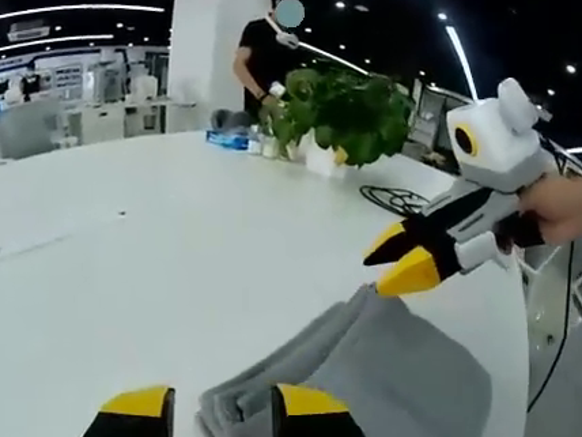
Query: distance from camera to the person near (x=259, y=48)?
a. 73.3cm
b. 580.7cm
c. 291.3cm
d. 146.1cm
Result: d.
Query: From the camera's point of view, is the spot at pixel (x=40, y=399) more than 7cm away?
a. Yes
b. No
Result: a.
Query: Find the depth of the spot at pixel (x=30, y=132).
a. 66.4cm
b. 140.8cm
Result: b.
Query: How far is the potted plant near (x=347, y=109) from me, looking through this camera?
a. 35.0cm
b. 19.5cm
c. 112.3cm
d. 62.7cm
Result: d.
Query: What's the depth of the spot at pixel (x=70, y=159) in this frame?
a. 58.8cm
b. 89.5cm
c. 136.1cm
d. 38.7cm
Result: a.
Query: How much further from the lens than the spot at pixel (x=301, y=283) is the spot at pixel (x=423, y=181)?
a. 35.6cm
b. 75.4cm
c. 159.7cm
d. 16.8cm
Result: b.
